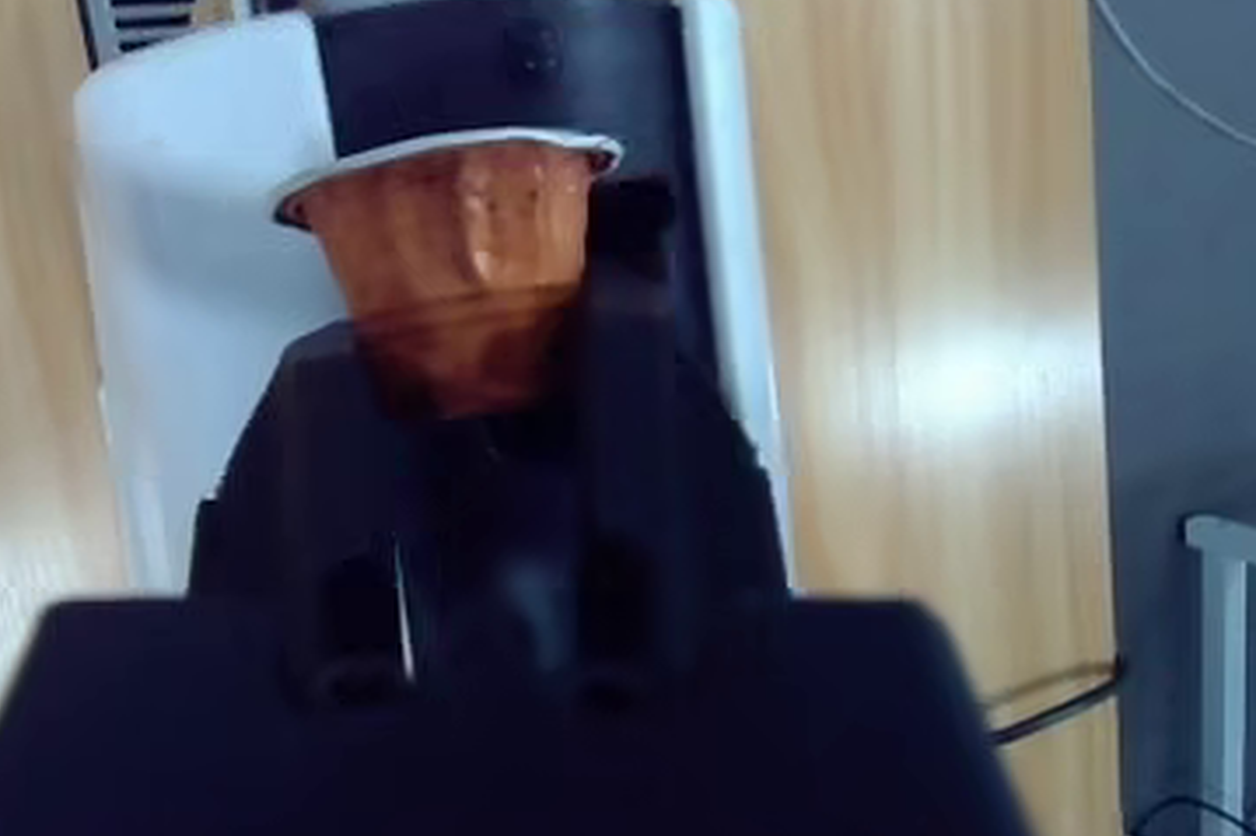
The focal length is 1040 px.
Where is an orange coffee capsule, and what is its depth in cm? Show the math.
Location: (460, 267)
Endpoints: (445, 143), (463, 415)
Size in the image = √((463 - 445)² + (415 - 143)²) = 273 px
Actual size ≈ 2.8 cm
Distance = focal length × actual size / size in the image = 1040 × 2.8 / 273 = 10.7 cm
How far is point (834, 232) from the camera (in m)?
0.410
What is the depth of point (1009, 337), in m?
0.448
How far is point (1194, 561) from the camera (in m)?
1.632
